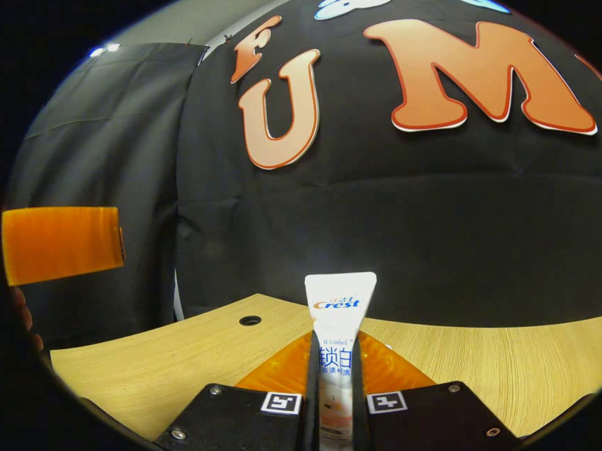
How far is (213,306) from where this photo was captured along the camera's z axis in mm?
606

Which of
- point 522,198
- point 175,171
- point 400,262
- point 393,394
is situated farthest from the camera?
point 175,171

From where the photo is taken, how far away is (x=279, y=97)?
0.420 m

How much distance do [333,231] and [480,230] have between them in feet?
0.847

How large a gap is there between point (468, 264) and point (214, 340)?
0.576m

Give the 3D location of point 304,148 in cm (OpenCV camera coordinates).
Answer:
(0.3, -16.7, 40.3)

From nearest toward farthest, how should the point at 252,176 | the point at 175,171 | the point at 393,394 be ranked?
the point at 393,394 → the point at 252,176 → the point at 175,171

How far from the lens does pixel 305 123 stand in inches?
15.31

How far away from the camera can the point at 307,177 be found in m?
0.424

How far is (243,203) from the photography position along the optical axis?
0.536m

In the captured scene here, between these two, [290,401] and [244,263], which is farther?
[244,263]

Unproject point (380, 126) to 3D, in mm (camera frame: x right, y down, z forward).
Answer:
(116, -177, 300)

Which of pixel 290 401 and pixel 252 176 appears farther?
pixel 252 176

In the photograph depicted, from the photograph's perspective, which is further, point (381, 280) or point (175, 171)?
point (175, 171)

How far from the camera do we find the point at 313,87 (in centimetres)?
35.4

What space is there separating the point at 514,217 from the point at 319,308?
0.294 metres

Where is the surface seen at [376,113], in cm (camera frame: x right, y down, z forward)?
(11.1, -20.3, 29.6)

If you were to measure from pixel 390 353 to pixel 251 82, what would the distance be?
0.660 m

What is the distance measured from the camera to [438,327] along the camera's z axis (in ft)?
1.073

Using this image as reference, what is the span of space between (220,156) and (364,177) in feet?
1.390

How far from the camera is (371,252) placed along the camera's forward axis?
0.375 meters

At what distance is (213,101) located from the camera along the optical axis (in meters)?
0.572

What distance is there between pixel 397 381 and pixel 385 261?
311 mm
